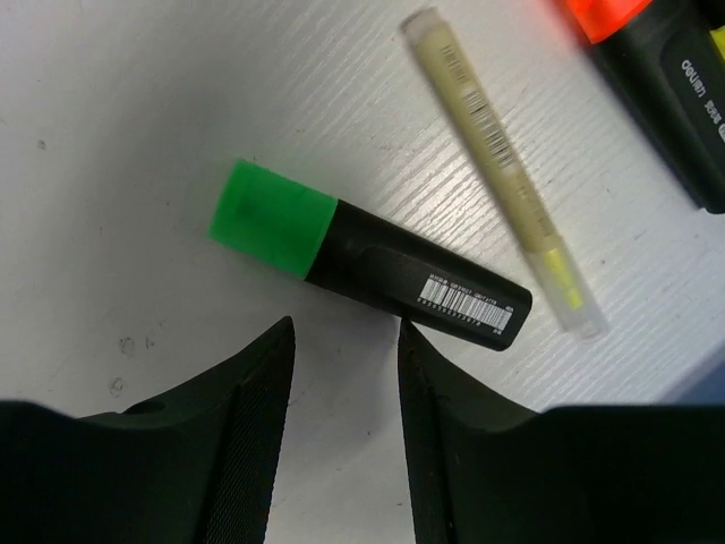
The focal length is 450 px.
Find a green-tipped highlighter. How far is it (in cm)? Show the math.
Location: (303, 231)
Endpoints: (222, 195), (521, 328)
Size in the image = √((521 - 222)² + (328 - 195)²) = 327 px
True size ≈ 10.3 cm
Distance from the camera = focal length × true size / size in the image = 450 × 10.3 / 327 = 14.2 cm
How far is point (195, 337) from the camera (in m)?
0.15
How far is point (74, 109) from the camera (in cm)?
13.1
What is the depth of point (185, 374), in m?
0.15
